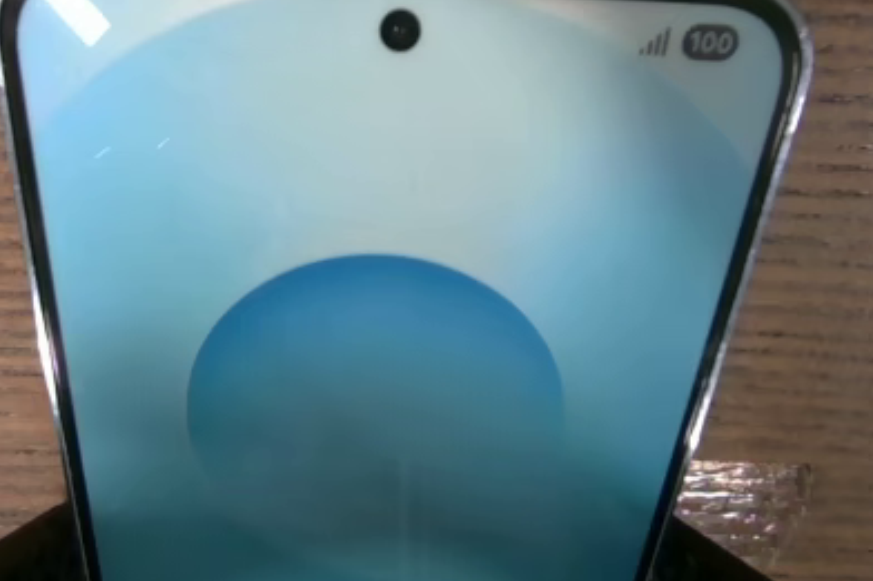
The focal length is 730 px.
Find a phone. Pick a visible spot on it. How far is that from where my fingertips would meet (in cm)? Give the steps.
Where the fingertips would meet: pixel (364, 547), depth ~ 9.5 cm
Phone: pixel (397, 174), depth ~ 6.6 cm
Ahead = object depth - fingertip depth = 6.6 - 9.5 = -2.9 cm
Right of the fingertips ~ 0.3 cm
Down from the fingertips ~ -4.4 cm
Distance = sqrt(ahead**2 + right**2 + down**2) = sqrt((-2.9)**2 + 0.3**2 + (-4.4)**2) = 5.3 cm
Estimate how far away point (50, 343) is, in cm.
7.3
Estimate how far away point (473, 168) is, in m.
0.07
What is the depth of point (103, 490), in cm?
7.9
